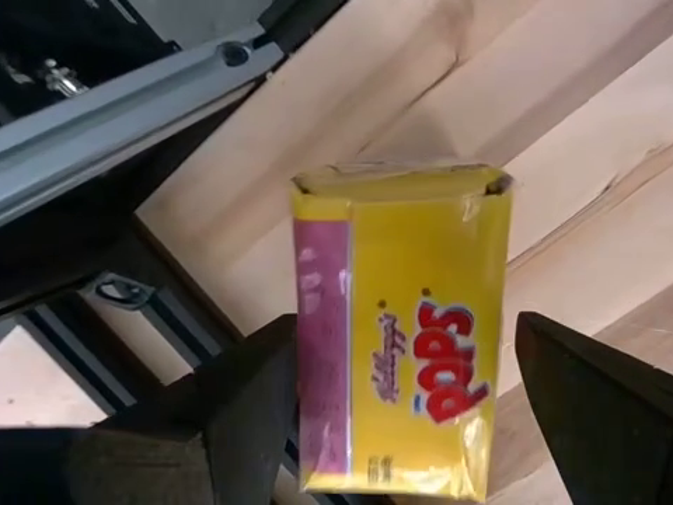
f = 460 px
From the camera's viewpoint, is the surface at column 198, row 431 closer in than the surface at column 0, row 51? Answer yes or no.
Yes.
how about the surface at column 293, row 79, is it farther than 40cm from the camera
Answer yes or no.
No.
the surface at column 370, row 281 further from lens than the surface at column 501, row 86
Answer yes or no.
No.
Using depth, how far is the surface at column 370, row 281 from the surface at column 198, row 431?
~4.2cm
